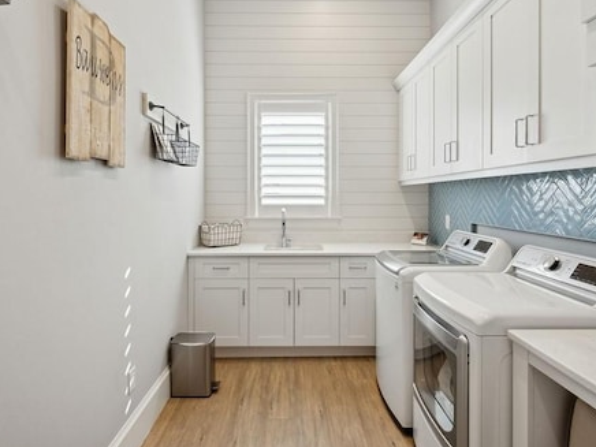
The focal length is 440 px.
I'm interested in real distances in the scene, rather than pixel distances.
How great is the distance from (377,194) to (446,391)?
2469mm

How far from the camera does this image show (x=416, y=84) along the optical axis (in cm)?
344

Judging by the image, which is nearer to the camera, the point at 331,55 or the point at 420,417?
the point at 420,417

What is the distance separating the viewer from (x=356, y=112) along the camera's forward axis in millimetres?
4053

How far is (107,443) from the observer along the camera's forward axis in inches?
77.2

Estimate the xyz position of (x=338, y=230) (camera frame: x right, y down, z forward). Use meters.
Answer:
(0.38, 0.06, 4.12)

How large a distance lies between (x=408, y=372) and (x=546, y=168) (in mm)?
1303

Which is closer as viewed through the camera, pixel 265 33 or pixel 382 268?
pixel 382 268

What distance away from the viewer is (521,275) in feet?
6.98

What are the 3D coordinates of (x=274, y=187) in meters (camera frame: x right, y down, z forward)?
(-0.23, -0.34, 4.09)

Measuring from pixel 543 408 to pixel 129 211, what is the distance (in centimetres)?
189

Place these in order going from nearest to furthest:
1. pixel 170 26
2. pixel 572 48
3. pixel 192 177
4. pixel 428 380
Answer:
pixel 572 48
pixel 428 380
pixel 170 26
pixel 192 177

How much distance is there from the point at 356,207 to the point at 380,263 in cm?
128

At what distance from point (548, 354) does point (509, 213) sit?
1.53m

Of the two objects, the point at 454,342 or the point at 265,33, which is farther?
the point at 265,33

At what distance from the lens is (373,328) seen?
3586mm

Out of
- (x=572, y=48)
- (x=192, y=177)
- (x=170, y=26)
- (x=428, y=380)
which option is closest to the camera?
(x=572, y=48)

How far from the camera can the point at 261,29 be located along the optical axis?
3967 millimetres

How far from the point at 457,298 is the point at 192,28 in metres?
2.96

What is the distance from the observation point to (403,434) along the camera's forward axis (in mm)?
2520

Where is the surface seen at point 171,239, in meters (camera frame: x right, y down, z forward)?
(-0.86, 0.11, 2.97)

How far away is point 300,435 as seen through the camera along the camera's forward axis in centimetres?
250

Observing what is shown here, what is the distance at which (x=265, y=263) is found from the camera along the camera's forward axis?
11.5ft
